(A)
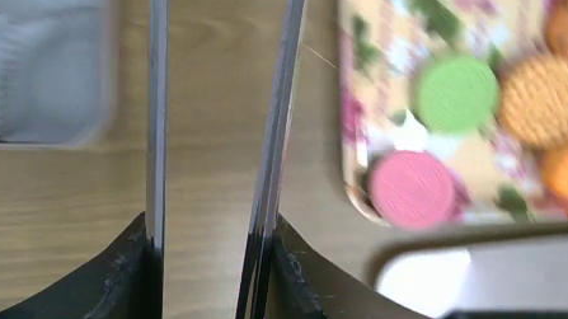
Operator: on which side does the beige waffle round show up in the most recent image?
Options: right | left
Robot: right
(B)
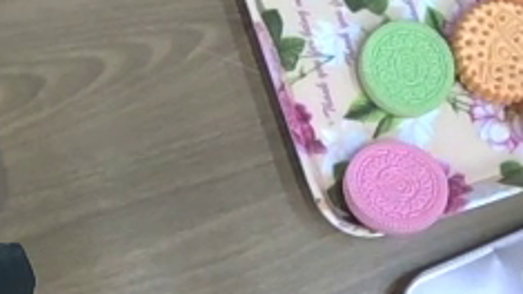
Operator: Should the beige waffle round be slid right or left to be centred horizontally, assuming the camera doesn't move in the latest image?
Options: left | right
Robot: left
